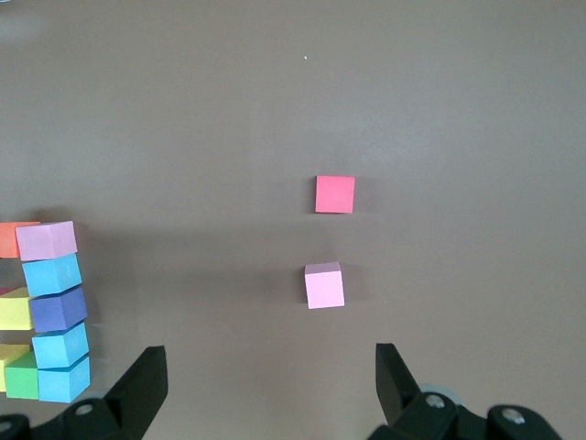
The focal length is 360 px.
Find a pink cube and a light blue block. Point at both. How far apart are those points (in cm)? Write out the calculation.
Pink cube: at (324, 286), depth ≈ 58.8 cm
Light blue block: at (49, 277), depth ≈ 61.9 cm
Offset in the image plane ≈ 48.1 cm
Depth offset = 61.9 - 58.8 = 3.1 cm
Straight-line distance = sqrt(offset in the image plane^2 + depth offset^2) = sqrt(48.1^2 + 3.1^2) = 48.2 cm
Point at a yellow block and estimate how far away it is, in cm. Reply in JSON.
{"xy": [16, 350], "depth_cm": 68.6}
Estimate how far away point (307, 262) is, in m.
0.646
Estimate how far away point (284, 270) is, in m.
0.651
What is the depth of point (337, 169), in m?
0.621
